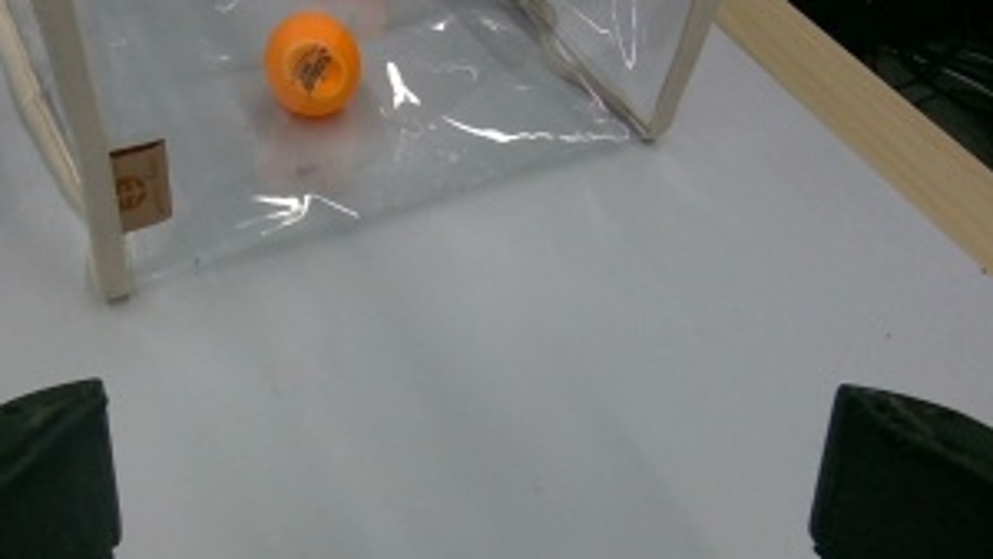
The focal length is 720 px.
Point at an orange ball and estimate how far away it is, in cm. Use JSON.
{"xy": [312, 51], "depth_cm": 28.7}
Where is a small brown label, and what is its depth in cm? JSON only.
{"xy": [137, 160], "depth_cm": 21.1}
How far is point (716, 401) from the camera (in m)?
0.256
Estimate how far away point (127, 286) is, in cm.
24.5
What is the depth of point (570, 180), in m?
0.309
